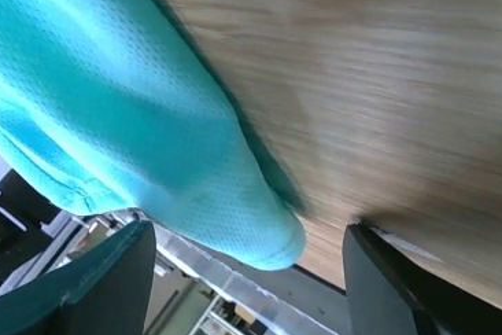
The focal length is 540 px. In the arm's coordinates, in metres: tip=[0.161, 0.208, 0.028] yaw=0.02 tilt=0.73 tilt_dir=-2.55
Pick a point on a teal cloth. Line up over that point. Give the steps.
Teal cloth: pixel (63, 61)
Going straight down, the gripper lands at: (245, 227)
Gap right in the picture ≈ -0.047 m
Gap up in the picture ≈ 0.046 m
Picture right, in the arm's axes = (cos(yaw), sin(yaw)) = (cos(0.02), sin(0.02)) = (1.000, 0.020)
Picture up, in the arm's axes = (-sin(yaw), cos(yaw)) = (-0.020, 1.000)
Move = gap right × picture right + gap up × picture up = -0.047 × (1.000, 0.020) + 0.046 × (-0.020, 1.000) = (-0.048, 0.045) m
Goal = tip + move = (0.161, 0.208) + (-0.048, 0.045) = (0.113, 0.253) m
Length of the move = √((-0.048)² + 0.045²) = 0.066 m
Lined up before the move (within 0.02 m)? 0.066 ≥ 0.02, so no
